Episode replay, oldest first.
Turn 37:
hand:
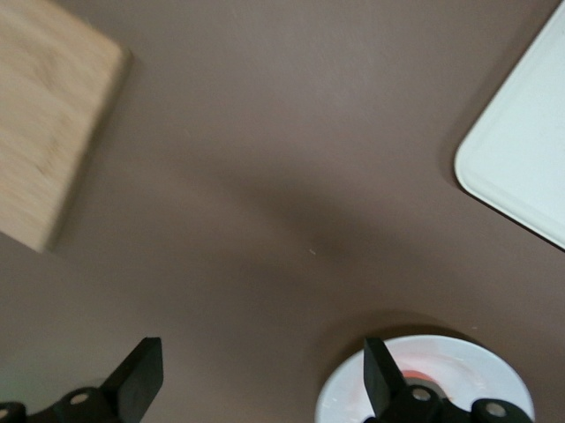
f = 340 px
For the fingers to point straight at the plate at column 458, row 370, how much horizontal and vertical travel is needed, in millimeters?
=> In the wrist camera view, aligning the jaws with the plate at column 458, row 370 takes a move of 199 mm to the right and 125 mm down.
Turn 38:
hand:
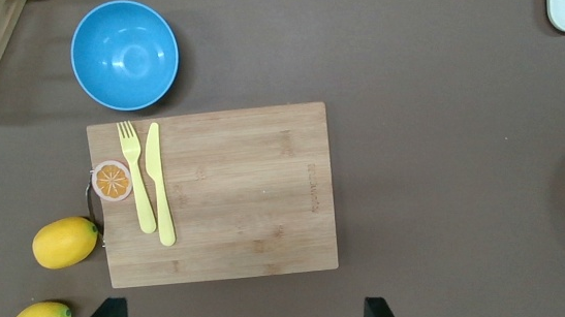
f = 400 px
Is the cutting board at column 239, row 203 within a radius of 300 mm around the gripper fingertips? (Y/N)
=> N
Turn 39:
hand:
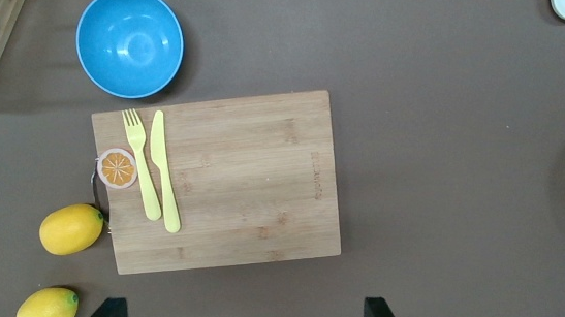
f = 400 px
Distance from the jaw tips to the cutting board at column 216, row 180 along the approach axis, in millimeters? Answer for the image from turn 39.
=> Along where the gripper points, the separation between its tips and the cutting board at column 216, row 180 is 403 mm.
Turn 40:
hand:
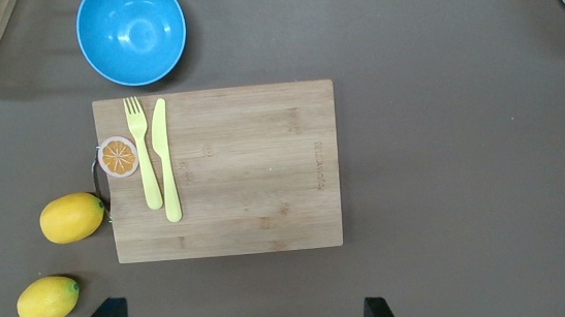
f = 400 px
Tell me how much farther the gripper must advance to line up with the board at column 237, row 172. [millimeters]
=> The gripper's remaining advance to be level with the board at column 237, row 172 is 400 mm.
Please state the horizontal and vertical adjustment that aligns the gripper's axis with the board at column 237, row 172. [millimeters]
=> In the plane perpendicular to the gripper's axis, the tool must move to align with the board at column 237, row 172 by 38 mm to the left and 4 mm up.
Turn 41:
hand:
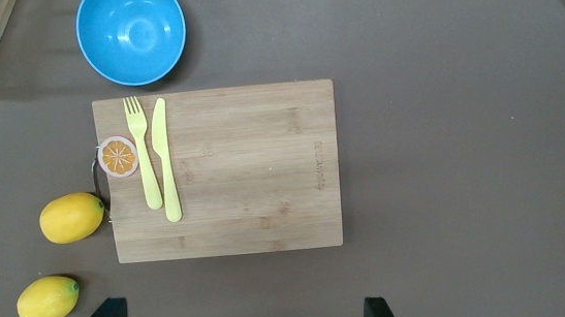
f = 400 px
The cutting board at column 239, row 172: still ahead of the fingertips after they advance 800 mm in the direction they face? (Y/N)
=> N
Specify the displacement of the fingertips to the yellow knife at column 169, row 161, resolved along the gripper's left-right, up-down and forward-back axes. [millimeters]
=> To touch the yellow knife at column 169, row 161, the robot must shift its gripper 134 mm to the left, 19 mm up and 397 mm forward.
